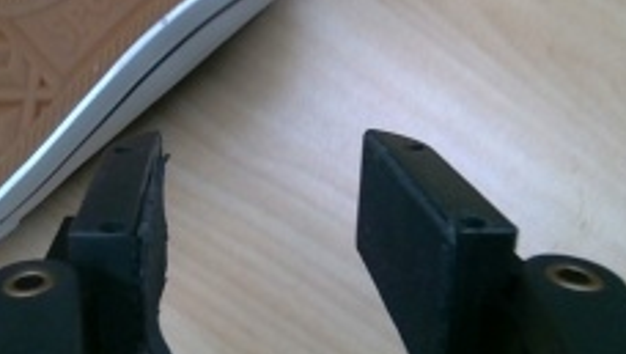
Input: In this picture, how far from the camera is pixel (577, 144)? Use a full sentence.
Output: Along the camera's viewing axis, pixel (577, 144) is 10.2 in out.
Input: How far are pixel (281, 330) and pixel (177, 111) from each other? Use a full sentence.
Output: The straight-line distance between pixel (281, 330) and pixel (177, 111) is 3.8 in.
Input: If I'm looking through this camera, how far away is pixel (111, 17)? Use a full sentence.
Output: Pixel (111, 17) sits 7.1 in from the camera.
